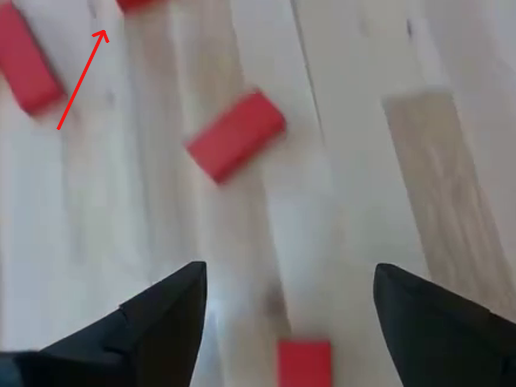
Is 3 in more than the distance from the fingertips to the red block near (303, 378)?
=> No.
